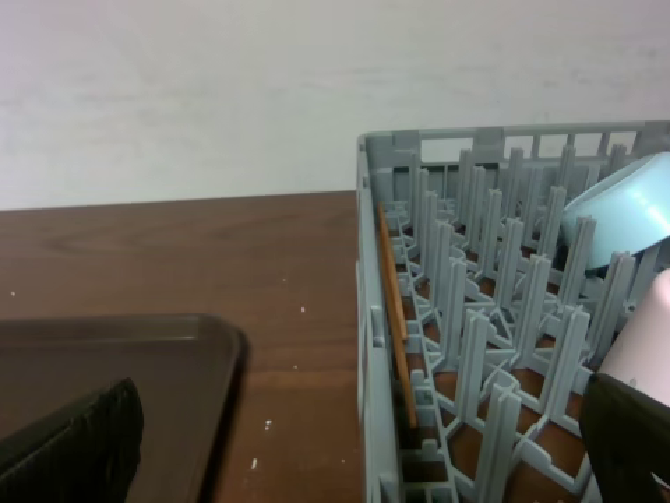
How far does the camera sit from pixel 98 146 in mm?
593

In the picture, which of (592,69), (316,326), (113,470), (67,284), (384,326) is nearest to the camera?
(113,470)

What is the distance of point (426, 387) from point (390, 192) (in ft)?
0.934

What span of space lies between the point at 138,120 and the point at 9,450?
58.4 centimetres

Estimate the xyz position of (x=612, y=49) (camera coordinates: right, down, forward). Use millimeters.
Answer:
(341, -248, 539)

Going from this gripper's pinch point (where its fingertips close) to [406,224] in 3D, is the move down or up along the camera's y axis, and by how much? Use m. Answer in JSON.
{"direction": "up", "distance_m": 0.064}

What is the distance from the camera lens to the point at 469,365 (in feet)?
0.827

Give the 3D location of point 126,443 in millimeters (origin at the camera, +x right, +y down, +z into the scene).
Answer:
(-41, 38, 91)

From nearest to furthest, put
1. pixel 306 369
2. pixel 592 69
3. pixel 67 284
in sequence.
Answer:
pixel 306 369, pixel 67 284, pixel 592 69

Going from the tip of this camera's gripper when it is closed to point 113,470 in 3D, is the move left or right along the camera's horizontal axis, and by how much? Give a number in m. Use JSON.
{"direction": "left", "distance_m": 0.045}

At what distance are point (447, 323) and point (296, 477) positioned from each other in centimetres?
13.5

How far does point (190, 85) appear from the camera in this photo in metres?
0.557

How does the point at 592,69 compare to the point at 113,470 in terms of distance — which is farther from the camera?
the point at 592,69

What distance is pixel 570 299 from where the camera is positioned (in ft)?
1.160

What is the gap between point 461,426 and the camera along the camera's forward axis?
0.272 meters

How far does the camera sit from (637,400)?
0.255 feet

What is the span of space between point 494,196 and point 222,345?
250 mm

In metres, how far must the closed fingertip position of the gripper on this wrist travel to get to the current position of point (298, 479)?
0.199

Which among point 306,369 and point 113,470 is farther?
point 306,369

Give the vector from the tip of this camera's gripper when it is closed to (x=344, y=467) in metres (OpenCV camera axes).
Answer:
(0.003, 0.095, 0.176)

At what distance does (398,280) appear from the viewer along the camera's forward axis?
0.398m

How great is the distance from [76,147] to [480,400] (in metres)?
0.575

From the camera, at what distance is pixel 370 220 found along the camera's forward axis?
0.326m

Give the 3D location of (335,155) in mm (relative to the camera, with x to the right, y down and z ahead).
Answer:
(2, -127, 602)

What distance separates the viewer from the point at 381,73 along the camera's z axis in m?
0.551

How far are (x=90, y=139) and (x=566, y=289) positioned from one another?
0.578m

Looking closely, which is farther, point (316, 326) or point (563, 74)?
point (563, 74)
